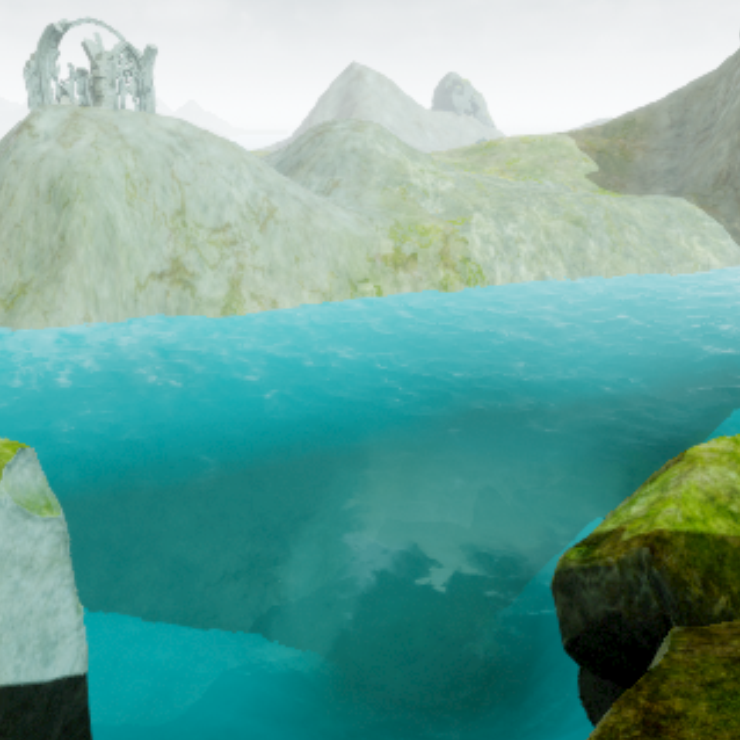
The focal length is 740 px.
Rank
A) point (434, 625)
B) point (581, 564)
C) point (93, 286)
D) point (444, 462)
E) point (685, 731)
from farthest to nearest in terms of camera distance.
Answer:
1. point (93, 286)
2. point (444, 462)
3. point (434, 625)
4. point (581, 564)
5. point (685, 731)

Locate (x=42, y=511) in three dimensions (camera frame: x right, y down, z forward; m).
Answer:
(-3.96, 1.68, 9.56)

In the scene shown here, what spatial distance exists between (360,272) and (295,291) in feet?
12.3

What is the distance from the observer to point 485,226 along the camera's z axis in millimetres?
39368

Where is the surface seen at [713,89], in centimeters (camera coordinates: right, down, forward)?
(2640, -2161, 5363)

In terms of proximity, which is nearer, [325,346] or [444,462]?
[444,462]

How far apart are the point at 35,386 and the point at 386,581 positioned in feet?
51.4

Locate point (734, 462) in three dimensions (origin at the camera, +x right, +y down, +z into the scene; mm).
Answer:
(4285, 1063, 8540)

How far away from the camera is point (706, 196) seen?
46.0 m

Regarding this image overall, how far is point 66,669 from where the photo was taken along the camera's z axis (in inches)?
395

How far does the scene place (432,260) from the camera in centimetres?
3733

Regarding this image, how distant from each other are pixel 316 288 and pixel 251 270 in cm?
308

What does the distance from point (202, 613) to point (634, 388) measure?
70.0ft

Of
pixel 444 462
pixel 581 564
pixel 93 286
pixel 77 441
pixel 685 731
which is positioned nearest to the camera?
pixel 685 731

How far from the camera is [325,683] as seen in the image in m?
17.6

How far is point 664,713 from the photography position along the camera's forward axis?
4.91m

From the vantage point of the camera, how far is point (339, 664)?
738 inches

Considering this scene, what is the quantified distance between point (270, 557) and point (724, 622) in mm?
21382

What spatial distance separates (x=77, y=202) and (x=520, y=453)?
2179cm

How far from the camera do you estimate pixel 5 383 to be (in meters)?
29.8

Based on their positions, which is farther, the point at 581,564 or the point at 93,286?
the point at 93,286

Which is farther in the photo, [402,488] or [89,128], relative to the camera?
[89,128]

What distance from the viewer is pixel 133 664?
1581 cm
